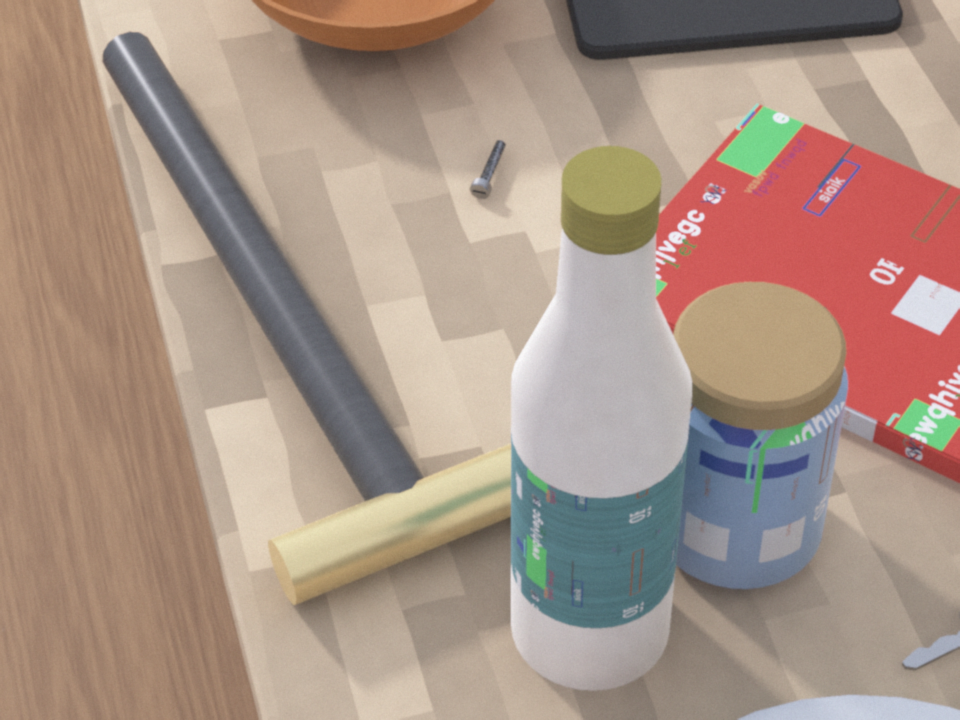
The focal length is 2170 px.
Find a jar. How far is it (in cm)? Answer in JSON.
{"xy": [758, 432], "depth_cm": 76.4}
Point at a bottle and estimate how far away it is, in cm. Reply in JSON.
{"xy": [599, 440], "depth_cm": 69.9}
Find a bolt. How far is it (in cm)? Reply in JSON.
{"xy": [483, 182], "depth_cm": 97.2}
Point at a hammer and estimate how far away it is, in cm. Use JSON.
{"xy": [312, 362], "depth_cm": 88.1}
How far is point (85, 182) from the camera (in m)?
2.011
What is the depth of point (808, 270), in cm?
92.9
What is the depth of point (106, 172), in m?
2.020
